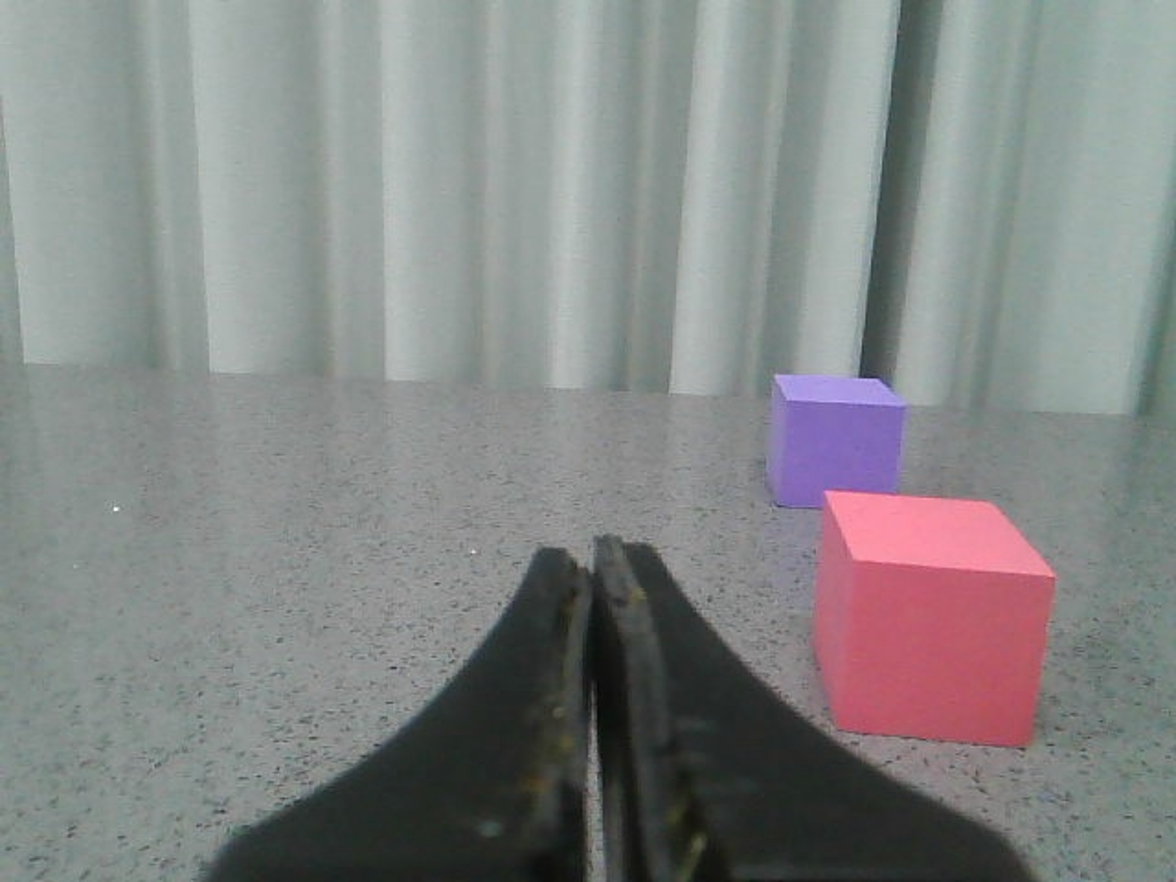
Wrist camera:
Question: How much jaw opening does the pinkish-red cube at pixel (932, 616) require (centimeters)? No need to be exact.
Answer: My estimate is 8 cm.

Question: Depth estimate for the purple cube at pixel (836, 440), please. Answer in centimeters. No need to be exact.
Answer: Around 47 cm.

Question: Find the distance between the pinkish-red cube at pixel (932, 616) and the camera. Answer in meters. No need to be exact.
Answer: The pinkish-red cube at pixel (932, 616) sits about 0.28 m away.

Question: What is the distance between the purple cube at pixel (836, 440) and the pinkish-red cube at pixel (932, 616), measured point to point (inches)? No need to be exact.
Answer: approx 8 in

